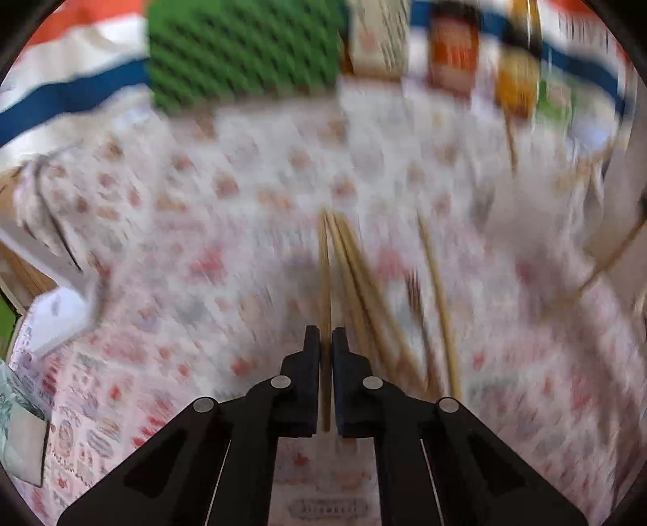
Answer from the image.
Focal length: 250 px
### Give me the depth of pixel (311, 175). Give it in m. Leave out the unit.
0.258

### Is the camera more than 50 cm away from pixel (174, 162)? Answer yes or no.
no

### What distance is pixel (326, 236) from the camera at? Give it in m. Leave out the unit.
0.250

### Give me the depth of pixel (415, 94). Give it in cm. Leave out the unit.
19.3

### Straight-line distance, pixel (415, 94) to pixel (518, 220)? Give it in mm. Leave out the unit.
170

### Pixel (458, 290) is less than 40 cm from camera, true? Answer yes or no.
yes

